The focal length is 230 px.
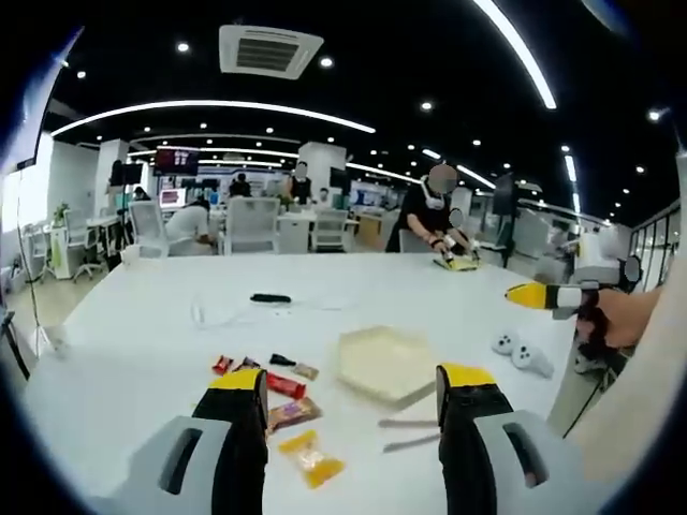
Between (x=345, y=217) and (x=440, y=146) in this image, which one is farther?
(x=440, y=146)

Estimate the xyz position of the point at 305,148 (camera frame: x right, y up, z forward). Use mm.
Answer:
(-1086, 2933, 5253)

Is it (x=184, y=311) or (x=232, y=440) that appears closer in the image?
(x=232, y=440)

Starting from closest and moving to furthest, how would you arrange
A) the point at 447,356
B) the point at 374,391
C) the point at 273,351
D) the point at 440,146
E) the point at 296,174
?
the point at 374,391 → the point at 273,351 → the point at 447,356 → the point at 296,174 → the point at 440,146

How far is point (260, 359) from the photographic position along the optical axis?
381 millimetres

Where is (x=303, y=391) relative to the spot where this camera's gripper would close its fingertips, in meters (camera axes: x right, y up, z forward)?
(-0.069, -0.156, 0.196)

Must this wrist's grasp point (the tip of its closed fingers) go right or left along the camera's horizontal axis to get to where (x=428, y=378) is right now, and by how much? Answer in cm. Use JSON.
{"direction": "right", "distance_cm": 15.2}

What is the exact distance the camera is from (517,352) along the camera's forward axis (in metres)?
0.414

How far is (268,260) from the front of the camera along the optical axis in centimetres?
100.8

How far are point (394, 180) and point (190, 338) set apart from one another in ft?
18.875

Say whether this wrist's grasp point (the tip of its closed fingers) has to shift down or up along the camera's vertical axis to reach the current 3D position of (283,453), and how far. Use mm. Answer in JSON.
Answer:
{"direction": "down", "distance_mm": 194}

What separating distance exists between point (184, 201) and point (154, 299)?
234.8 cm

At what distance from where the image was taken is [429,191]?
143.9cm

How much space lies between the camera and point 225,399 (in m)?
0.070

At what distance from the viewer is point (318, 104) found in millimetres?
3413

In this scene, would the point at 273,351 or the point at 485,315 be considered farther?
the point at 485,315

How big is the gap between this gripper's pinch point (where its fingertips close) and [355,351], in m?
0.347

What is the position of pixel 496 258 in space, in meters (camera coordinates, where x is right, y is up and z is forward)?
(1.334, 0.044, 1.732)

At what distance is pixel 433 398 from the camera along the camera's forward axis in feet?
1.083

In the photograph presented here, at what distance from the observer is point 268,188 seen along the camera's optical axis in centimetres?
536.7

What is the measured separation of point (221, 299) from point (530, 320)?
42.03 inches

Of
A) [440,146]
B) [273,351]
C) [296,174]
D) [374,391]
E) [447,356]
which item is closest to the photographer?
[374,391]

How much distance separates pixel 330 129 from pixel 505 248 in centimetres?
493.7

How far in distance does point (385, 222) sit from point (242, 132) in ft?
13.171

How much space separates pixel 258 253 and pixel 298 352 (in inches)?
65.80

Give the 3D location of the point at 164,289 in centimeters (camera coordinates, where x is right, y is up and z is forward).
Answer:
(-58.6, -8.4, 55.3)

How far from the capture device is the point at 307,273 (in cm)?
90.1
